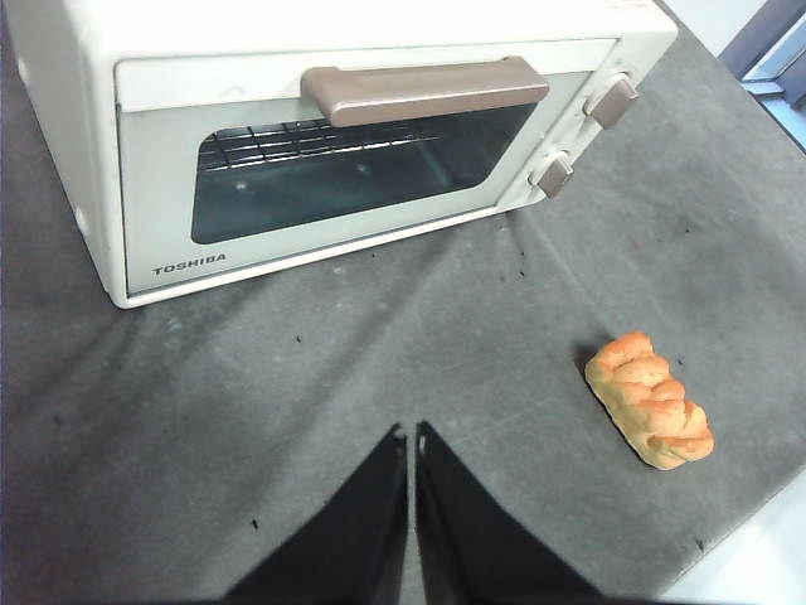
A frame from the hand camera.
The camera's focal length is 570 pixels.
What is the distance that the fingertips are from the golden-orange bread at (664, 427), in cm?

33.8

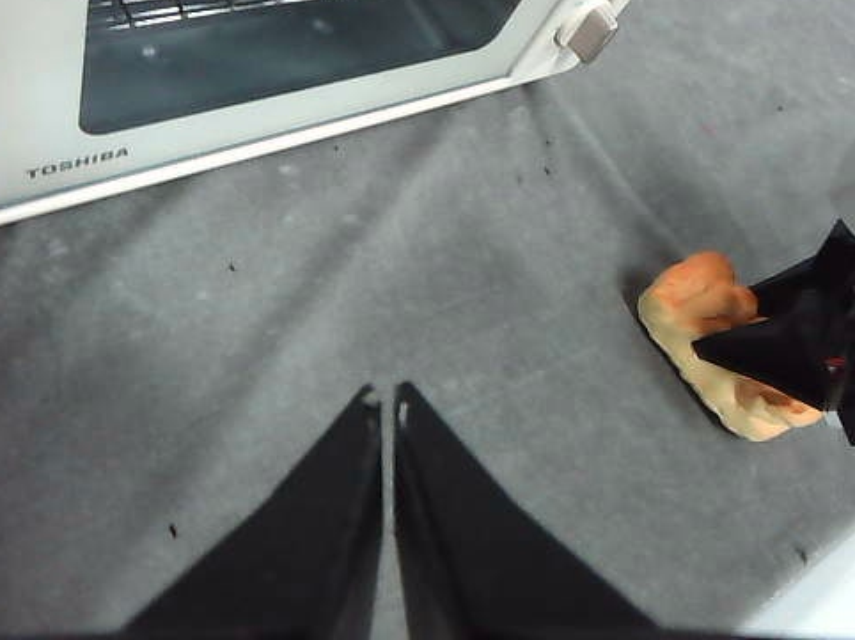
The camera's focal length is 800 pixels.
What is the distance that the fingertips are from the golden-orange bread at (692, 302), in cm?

34.6

